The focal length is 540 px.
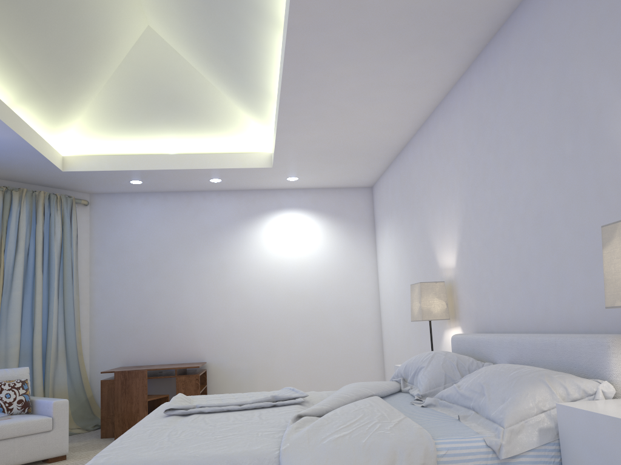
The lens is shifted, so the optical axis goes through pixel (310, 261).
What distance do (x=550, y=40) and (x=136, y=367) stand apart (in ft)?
14.9

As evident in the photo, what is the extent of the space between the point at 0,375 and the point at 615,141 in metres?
4.41

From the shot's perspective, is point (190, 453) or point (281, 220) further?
point (281, 220)

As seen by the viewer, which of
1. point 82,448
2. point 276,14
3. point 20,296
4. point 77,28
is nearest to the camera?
point 276,14

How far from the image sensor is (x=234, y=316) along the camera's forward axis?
5.91 metres

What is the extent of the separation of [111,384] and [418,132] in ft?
11.7

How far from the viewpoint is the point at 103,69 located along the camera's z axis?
4.50 m

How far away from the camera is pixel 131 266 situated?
5.87 m

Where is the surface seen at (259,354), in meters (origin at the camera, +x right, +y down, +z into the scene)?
(-0.55, 1.02, 5.88)

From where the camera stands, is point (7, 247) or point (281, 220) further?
point (281, 220)

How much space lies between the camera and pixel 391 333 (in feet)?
18.5

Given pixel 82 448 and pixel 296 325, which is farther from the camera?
pixel 296 325

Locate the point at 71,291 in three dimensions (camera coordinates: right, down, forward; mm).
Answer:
(-2447, 311, 5508)

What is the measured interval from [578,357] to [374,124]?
8.93 feet

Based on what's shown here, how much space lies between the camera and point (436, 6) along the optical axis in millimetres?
2752

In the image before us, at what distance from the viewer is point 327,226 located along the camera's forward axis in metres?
6.15

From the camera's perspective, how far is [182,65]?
464 cm

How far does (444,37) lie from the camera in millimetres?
3060

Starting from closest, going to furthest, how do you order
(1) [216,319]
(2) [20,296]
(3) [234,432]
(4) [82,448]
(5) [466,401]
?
1. (3) [234,432]
2. (5) [466,401]
3. (4) [82,448]
4. (2) [20,296]
5. (1) [216,319]

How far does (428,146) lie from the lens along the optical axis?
167 inches

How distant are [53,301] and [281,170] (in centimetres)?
263

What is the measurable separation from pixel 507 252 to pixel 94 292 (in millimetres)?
4439

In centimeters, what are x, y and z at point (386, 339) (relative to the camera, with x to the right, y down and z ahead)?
(83, 86, 585)
